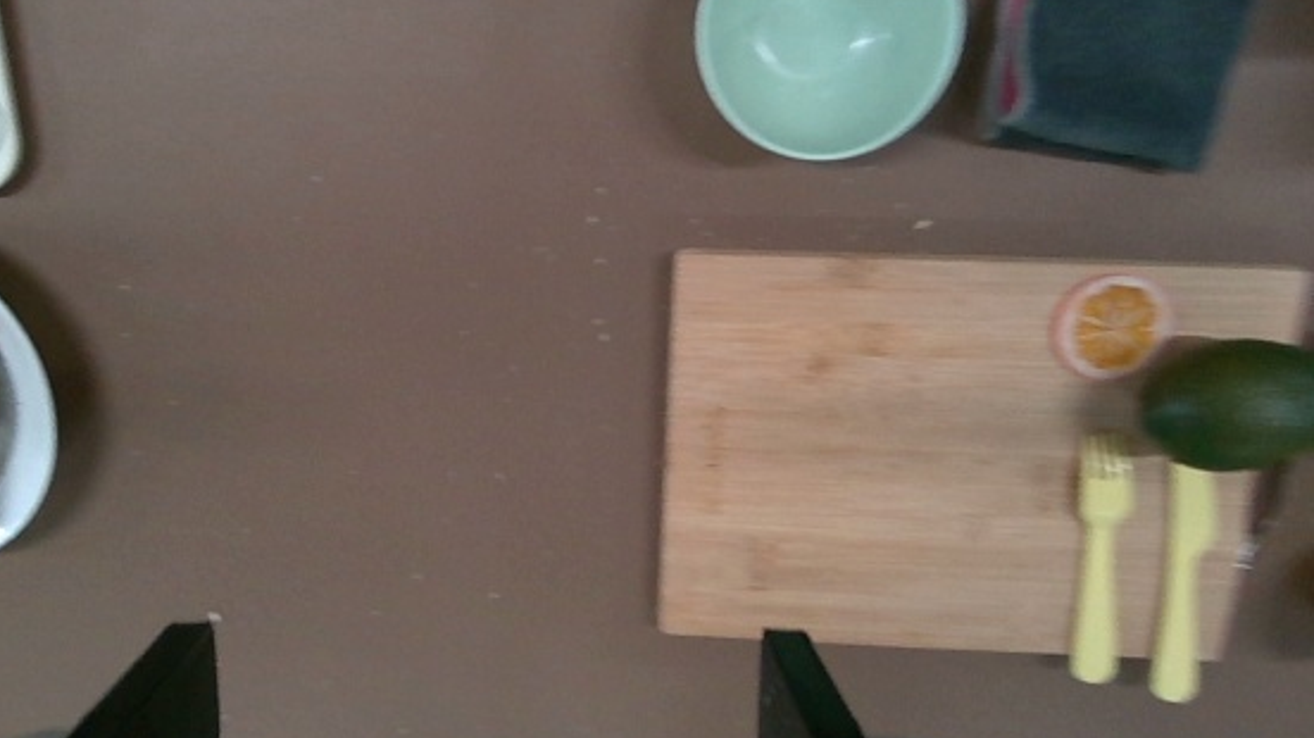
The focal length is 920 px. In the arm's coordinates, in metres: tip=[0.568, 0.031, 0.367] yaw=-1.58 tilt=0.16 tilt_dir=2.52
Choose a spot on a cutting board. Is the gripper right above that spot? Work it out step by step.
Cutting board: pixel (877, 417)
Going straight down, the gripper lands at: (591, 263)
Gap right in the image ≈ 0.161 m
Gap up in the image ≈ -0.085 m
Image right, in the arm's axes = (cos(yaw), sin(yaw)) = (cos(-1.58), sin(-1.58)) = (-0.009, -1.000)
Image up, in the arm's axes = (-sin(yaw), cos(yaw)) = (1.000, -0.009)
Move = gap right × image right + gap up × image up = 0.161 × (-0.009, -1.000) + (-0.085) × (1.000, -0.009) = (-0.086, -0.160) m
New position = tip + move = (0.568, 0.031) + (-0.086, -0.160) = (0.482, -0.129) m
Length of the move = √((-0.086)² + (-0.160)²) = 0.182 m
Lined up (within 0.02 m)? 0.182 ≥ 0.02, so no
